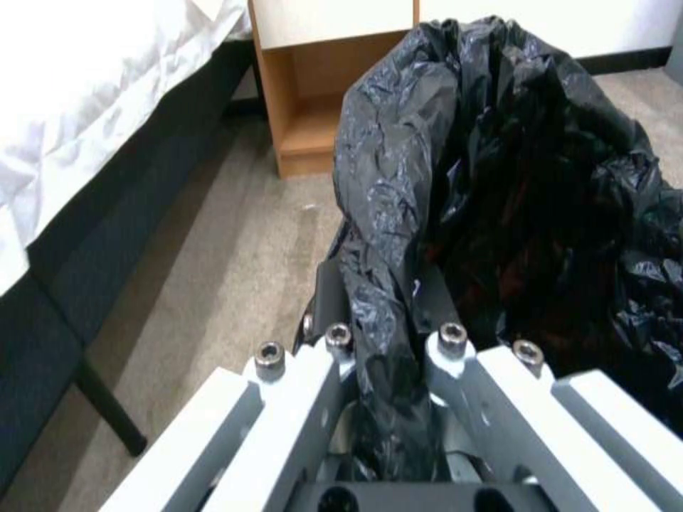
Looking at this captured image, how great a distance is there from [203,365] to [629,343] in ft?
2.094

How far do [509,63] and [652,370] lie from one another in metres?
0.146

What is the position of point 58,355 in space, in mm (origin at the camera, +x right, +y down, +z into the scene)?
(-328, 88, 404)

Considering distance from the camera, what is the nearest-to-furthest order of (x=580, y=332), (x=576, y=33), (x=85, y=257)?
(x=580, y=332), (x=85, y=257), (x=576, y=33)

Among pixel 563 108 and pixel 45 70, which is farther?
pixel 45 70

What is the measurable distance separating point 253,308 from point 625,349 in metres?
0.639

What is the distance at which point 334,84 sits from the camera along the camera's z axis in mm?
1180

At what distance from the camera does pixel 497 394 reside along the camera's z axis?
3.09 inches

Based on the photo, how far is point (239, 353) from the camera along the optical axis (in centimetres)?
66.3

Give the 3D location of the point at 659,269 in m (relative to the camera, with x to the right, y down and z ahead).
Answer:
(0.164, 0.005, 0.176)

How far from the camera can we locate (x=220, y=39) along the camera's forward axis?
684 millimetres

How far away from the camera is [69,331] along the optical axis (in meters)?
0.419

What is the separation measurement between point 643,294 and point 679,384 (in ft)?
0.120

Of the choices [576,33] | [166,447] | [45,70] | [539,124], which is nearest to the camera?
[166,447]

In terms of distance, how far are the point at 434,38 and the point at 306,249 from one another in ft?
2.245

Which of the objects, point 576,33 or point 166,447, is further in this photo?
point 576,33

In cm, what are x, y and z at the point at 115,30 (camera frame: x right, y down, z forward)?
(-28.6, -21.7, 44.2)

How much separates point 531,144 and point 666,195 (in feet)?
0.247

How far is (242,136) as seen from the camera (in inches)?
47.90

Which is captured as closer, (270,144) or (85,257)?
(85,257)

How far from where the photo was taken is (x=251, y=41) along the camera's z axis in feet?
3.409

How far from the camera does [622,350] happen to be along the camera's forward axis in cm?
18.9

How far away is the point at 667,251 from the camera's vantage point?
17.5 cm
